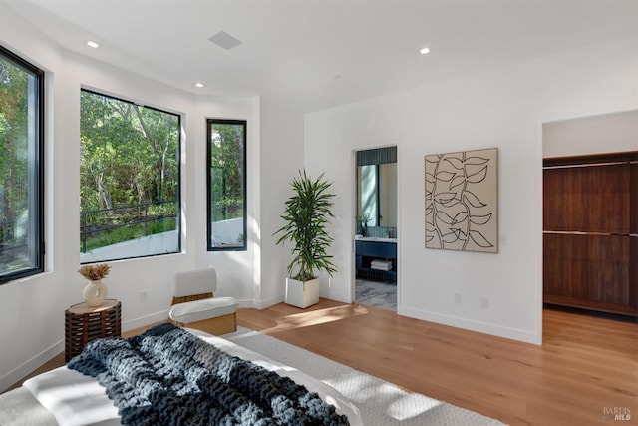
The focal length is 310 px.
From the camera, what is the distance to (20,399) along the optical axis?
1.40 meters

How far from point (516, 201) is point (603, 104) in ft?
3.66

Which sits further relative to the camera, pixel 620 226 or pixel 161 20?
pixel 620 226

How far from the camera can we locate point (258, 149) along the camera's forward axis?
14.4 feet

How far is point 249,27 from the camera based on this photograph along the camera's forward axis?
2.66 meters

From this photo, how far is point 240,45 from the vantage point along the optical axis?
2957mm

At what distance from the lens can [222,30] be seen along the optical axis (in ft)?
8.89

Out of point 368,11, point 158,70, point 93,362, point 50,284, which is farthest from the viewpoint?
point 158,70

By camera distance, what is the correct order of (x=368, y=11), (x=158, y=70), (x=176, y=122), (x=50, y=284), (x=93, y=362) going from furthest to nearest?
(x=176, y=122)
(x=158, y=70)
(x=50, y=284)
(x=368, y=11)
(x=93, y=362)

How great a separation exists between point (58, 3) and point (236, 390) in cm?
300

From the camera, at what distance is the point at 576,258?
420 centimetres

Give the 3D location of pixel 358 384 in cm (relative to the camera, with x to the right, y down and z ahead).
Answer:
(31, 135, 248)

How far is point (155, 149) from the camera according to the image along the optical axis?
13.0 ft

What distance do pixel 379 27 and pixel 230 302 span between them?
3.02 metres

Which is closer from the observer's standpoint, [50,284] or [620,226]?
[50,284]

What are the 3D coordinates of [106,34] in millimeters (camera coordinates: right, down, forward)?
(-1881, -1577, 2783)

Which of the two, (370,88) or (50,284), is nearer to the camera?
(50,284)

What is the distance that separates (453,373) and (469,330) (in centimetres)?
109

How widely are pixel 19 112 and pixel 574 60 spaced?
16.6 ft

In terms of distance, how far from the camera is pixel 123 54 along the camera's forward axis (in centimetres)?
315

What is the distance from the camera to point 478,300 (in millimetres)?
3557

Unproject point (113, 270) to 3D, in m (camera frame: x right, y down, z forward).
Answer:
(-2.26, 0.63, 3.45)

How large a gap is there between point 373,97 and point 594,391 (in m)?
3.77
